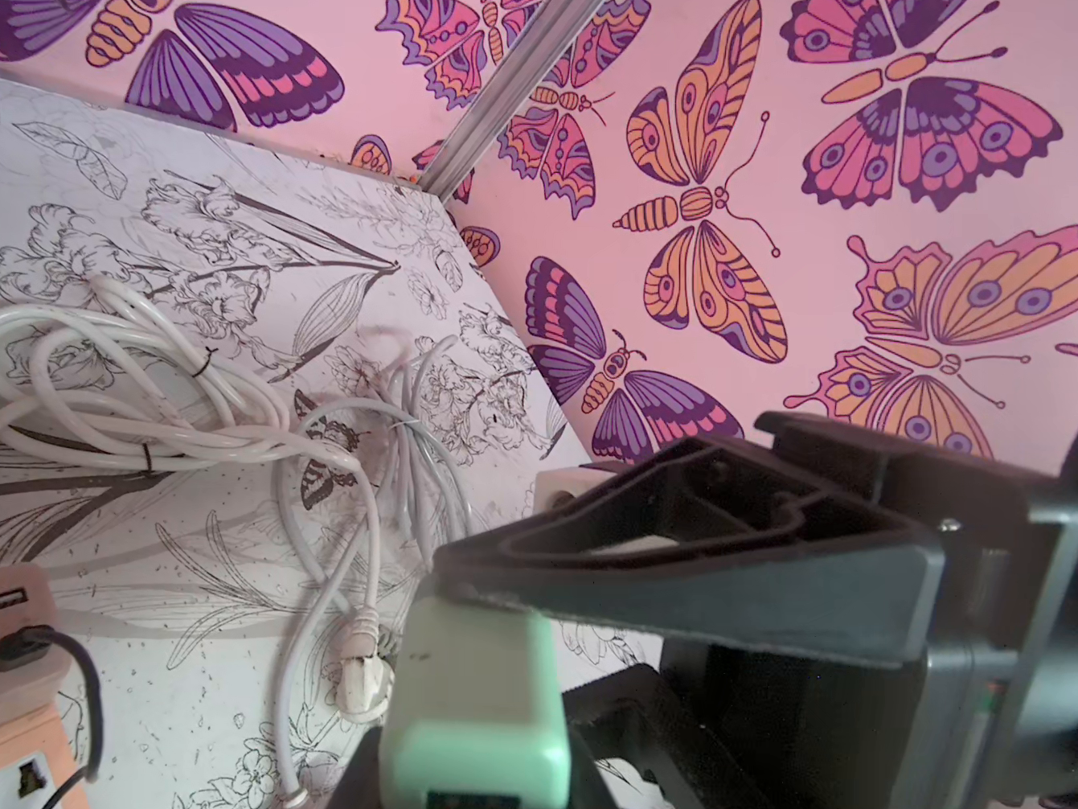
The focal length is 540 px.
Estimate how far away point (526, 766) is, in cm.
7.1
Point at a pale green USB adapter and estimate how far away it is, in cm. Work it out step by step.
Location: (475, 737)
Edges: (380, 770), (569, 770)
Apparent span = 569 - 380 = 189 px
True span ~ 2.5 cm
Distance = focal length * true span / apparent span = 540 * 2.5 / 189 = 7.1 cm
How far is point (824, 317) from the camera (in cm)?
52.9
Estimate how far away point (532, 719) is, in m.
0.074
